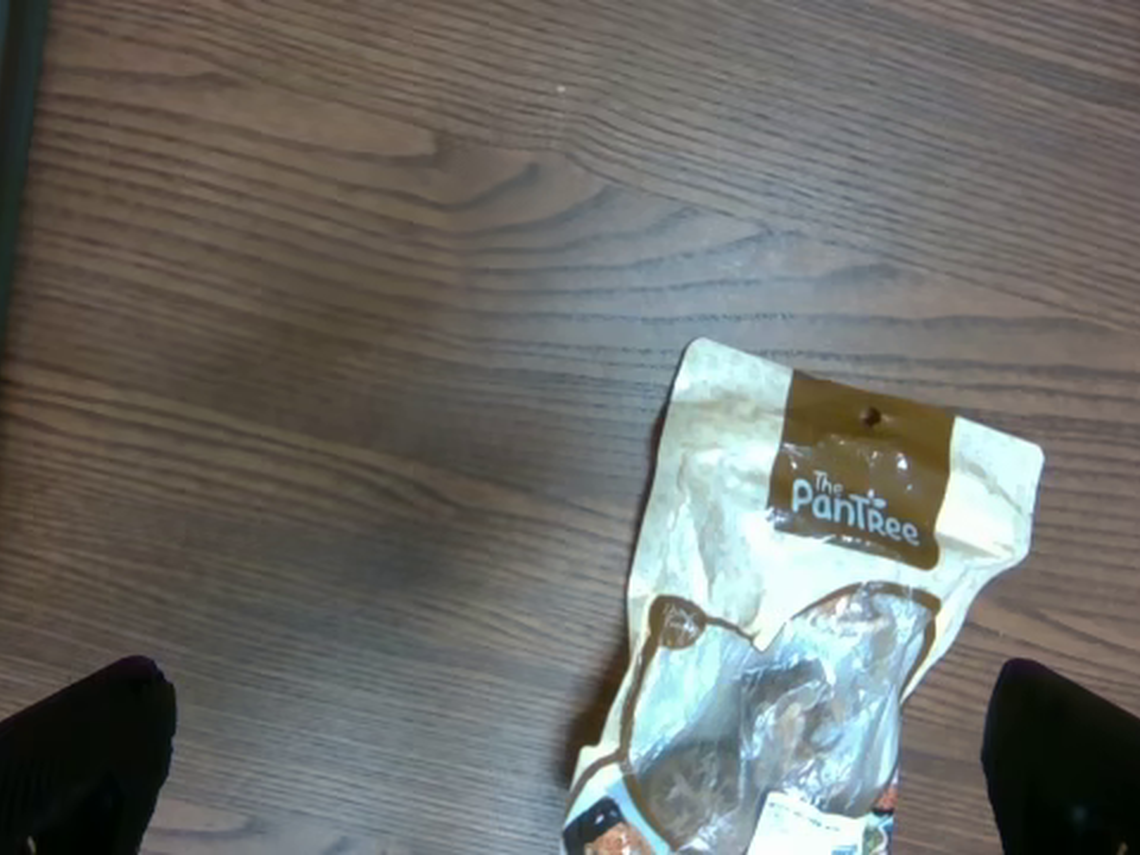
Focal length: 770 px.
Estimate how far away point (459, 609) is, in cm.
31.0
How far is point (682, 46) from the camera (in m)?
0.288
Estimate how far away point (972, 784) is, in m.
0.089
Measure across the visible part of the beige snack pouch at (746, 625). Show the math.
Physical size ≈ 12.8 cm
Edges: (627, 595), (924, 671)
Size in pixels = √((924 - 627)² + (671 - 595)²) = 307 px
